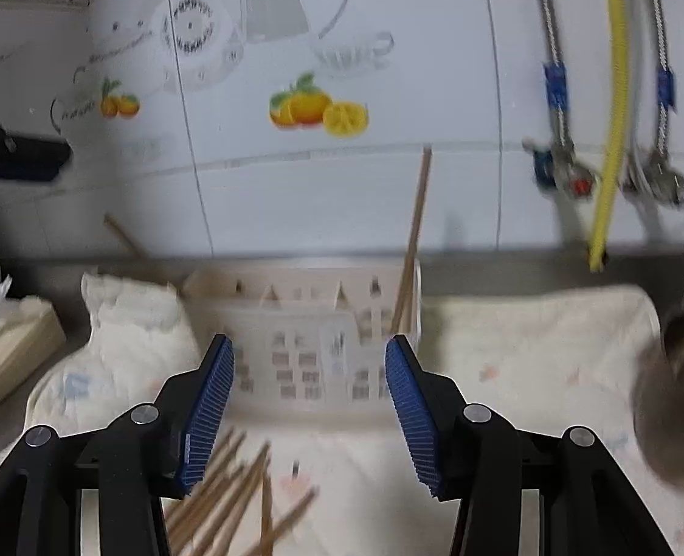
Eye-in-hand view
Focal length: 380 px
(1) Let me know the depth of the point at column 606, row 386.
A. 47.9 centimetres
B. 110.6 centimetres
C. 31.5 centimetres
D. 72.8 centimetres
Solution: C. 31.5 centimetres
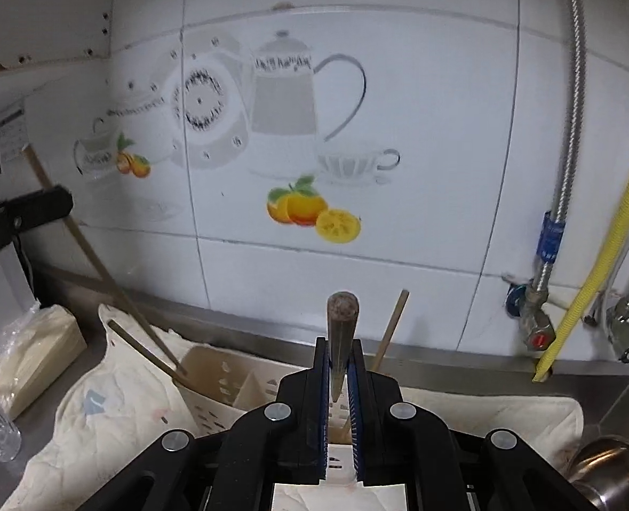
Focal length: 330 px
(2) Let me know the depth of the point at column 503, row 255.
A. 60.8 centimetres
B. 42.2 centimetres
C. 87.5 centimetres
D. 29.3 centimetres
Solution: D. 29.3 centimetres
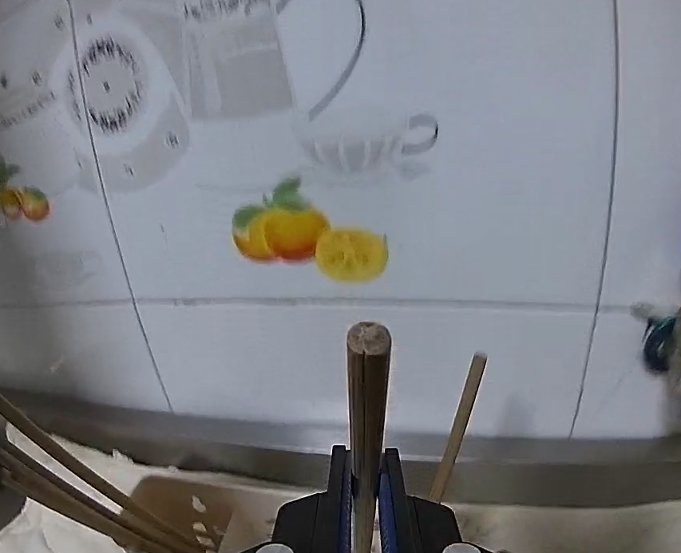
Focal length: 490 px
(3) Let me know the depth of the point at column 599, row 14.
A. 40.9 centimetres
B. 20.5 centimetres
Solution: B. 20.5 centimetres
